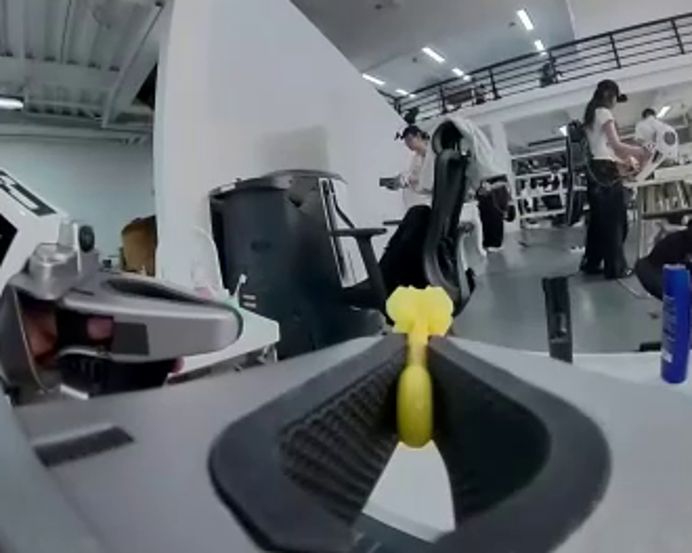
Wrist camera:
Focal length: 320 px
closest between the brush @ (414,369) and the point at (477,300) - the brush @ (414,369)
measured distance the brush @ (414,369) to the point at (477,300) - 2.47 m
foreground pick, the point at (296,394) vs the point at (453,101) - the point at (296,394)
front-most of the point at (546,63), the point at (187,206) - the point at (187,206)
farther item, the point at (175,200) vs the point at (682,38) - the point at (682,38)
